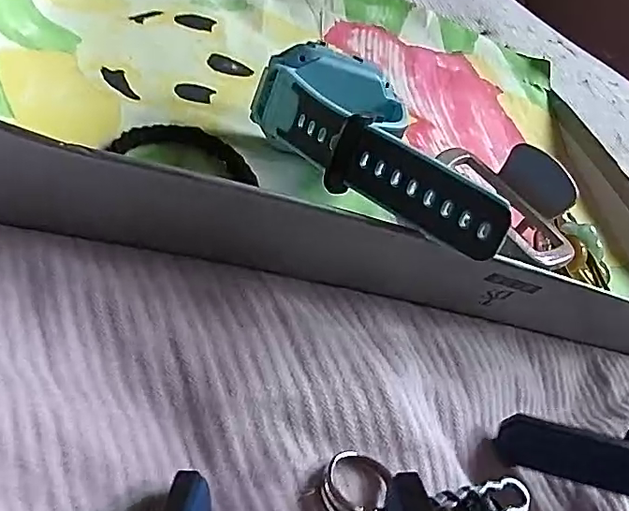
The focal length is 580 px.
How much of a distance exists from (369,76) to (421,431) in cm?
12.8

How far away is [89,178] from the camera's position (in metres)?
0.131

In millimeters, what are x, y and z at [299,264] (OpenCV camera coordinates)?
(-4, 3, 164)

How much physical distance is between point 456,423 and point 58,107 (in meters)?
0.167

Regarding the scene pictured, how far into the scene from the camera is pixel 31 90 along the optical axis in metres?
0.176

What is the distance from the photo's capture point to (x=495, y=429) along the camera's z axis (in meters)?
0.177

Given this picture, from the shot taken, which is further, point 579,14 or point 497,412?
point 579,14

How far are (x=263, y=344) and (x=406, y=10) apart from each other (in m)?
0.295

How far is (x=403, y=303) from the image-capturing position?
0.609ft

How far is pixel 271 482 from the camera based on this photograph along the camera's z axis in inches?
4.85

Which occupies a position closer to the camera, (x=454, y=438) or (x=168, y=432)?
(x=168, y=432)

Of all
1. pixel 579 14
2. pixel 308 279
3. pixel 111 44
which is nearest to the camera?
pixel 308 279

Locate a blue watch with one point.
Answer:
(335, 103)

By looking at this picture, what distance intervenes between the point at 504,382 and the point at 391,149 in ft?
0.305

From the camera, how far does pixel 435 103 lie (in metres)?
0.337

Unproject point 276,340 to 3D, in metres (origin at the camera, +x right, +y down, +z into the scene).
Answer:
(-0.010, 0.022, 0.152)

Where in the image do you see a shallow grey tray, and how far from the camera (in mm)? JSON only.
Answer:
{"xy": [213, 224], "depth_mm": 148}

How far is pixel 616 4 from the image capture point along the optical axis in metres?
1.143

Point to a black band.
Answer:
[176, 137]

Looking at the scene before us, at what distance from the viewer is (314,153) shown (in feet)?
0.571
